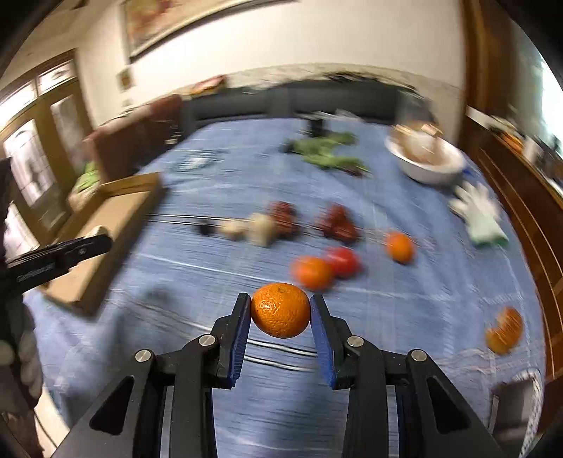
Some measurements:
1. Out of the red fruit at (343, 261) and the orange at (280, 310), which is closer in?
When the red fruit at (343, 261) and the orange at (280, 310) are compared by distance to the camera, the closer is the orange.
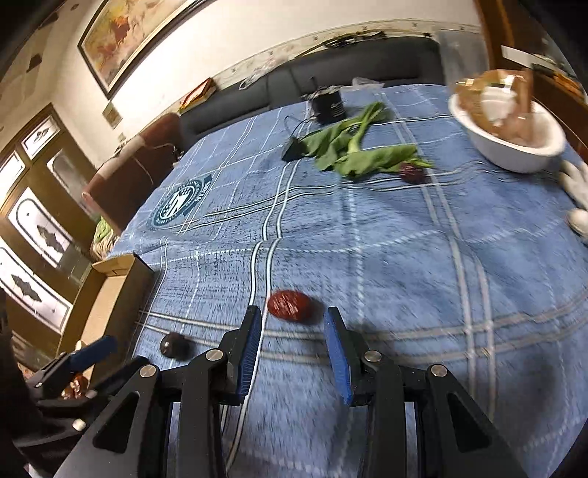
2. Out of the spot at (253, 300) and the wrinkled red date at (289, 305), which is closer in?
When the spot at (253, 300) and the wrinkled red date at (289, 305) are compared by distance to the camera, the closer is the wrinkled red date at (289, 305).
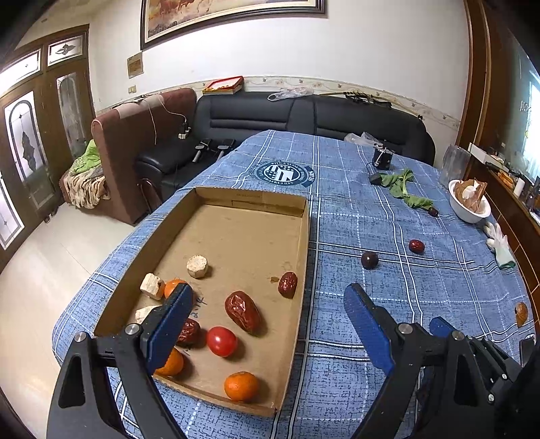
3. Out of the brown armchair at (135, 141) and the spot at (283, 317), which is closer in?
When the brown armchair at (135, 141) and the spot at (283, 317) are compared by distance to the camera, the closer is the spot at (283, 317).
